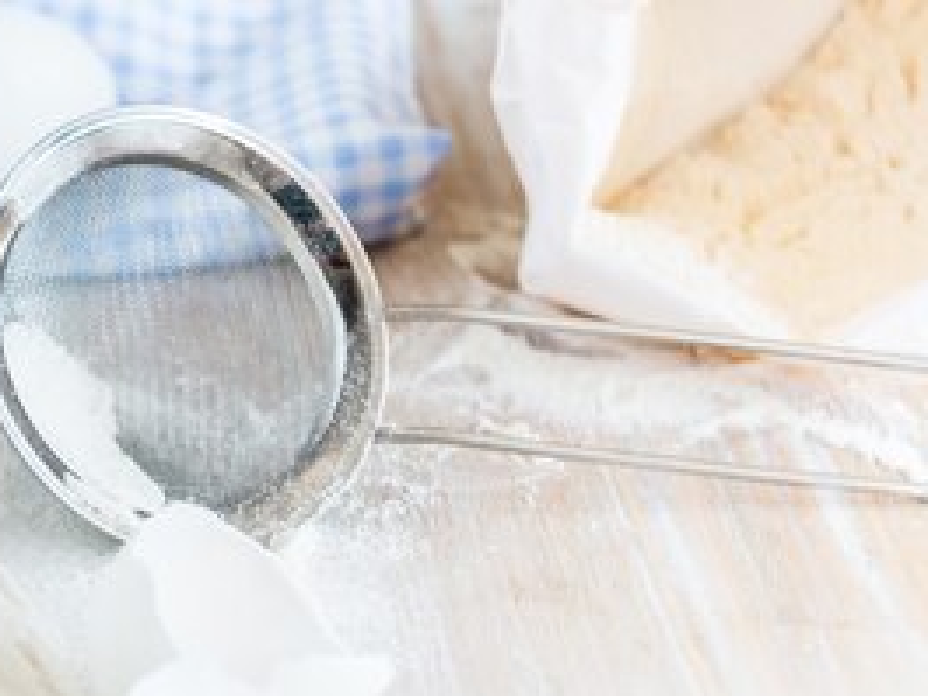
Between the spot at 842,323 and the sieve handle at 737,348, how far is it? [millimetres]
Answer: approx. 34 millimeters
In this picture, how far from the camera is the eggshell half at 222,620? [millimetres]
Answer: approx. 697 millimeters
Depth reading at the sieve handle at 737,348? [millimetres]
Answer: approx. 814 millimeters
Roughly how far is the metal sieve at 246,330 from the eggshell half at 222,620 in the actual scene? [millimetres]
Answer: approx. 89 millimeters
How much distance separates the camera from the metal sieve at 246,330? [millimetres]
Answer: approx. 763 millimeters
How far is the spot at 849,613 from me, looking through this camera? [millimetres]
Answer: approx. 756 millimeters
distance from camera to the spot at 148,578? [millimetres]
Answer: approx. 693 millimeters
